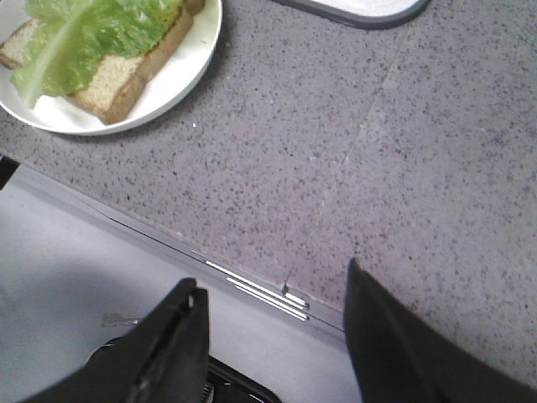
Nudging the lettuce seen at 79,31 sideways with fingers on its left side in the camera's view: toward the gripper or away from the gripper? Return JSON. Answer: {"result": "toward the gripper"}
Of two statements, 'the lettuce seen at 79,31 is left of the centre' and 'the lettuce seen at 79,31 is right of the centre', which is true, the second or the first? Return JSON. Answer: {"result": "the first"}
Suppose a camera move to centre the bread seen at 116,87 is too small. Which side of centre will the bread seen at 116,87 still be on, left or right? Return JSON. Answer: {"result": "left"}
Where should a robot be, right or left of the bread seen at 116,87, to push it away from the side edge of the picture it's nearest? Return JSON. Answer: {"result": "left"}
